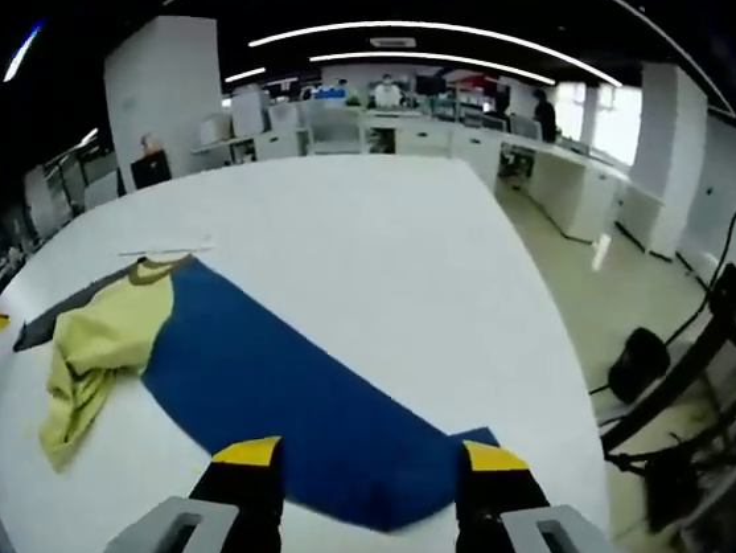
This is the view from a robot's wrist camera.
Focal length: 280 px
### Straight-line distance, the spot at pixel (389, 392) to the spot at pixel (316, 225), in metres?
0.284 metres

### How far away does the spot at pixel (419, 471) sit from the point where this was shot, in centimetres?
13.8 centimetres

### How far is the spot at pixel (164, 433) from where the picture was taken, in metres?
0.152 metres

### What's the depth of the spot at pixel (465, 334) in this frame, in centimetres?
23.2 centimetres

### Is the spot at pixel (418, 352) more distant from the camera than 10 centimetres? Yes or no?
yes

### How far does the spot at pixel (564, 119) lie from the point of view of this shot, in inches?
130.5 inches

